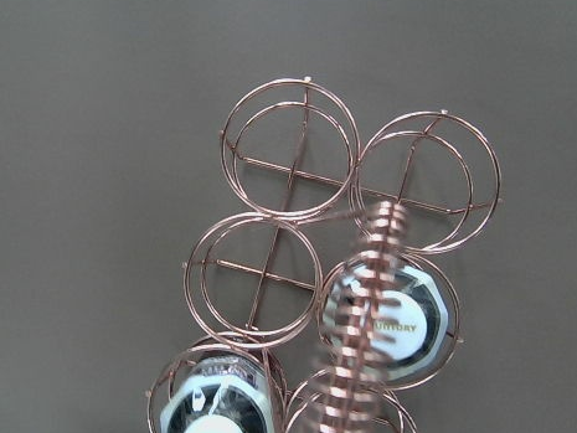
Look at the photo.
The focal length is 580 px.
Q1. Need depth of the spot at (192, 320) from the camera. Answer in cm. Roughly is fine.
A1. 47

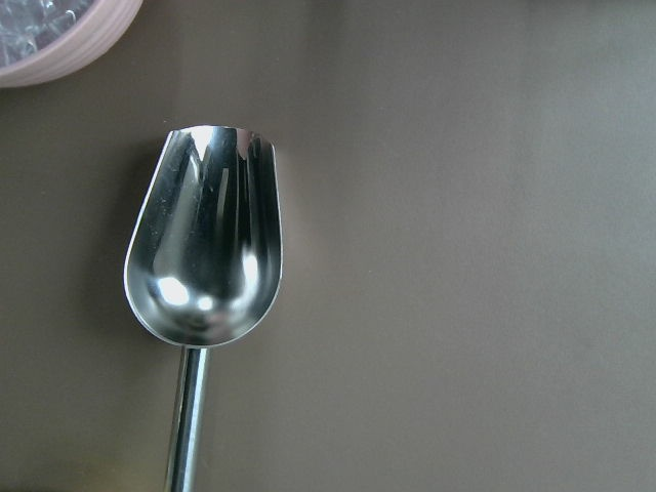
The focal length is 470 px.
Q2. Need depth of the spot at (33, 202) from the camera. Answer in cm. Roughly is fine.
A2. 33

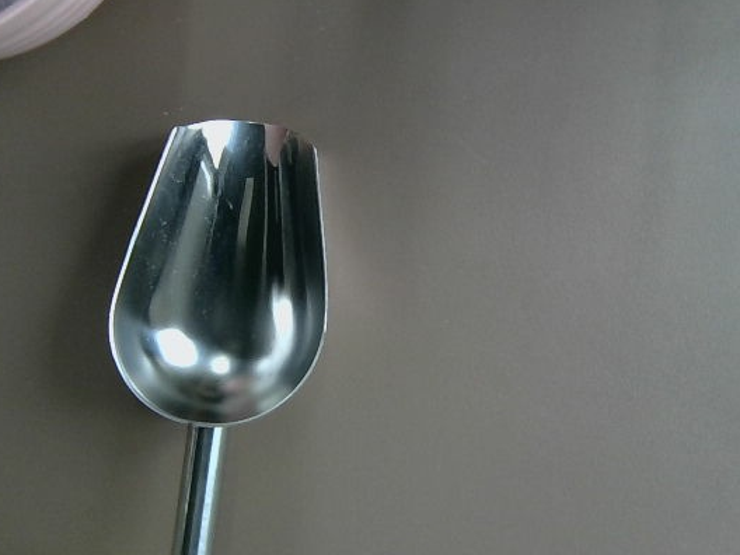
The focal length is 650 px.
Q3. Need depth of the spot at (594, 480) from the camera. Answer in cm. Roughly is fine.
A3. 34

